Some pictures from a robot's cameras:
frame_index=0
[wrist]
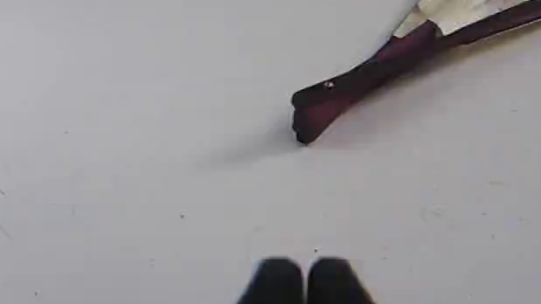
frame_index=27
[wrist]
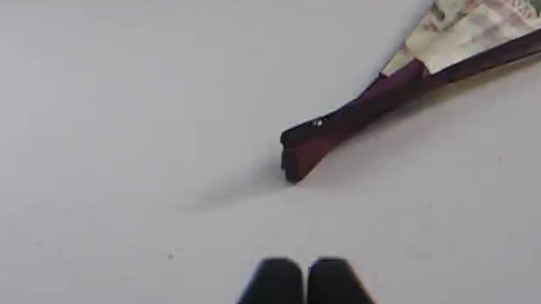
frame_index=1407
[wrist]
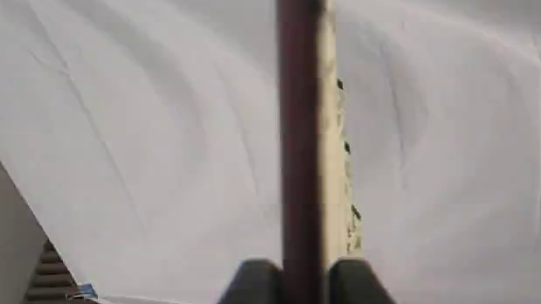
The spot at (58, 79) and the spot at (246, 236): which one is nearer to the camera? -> the spot at (58, 79)
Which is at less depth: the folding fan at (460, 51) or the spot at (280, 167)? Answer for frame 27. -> the spot at (280, 167)
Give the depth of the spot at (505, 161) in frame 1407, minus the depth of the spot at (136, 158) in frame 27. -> 91.4 centimetres
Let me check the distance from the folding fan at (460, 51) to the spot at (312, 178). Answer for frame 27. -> about 15.9 centimetres
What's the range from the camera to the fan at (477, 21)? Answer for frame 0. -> about 52.9 centimetres
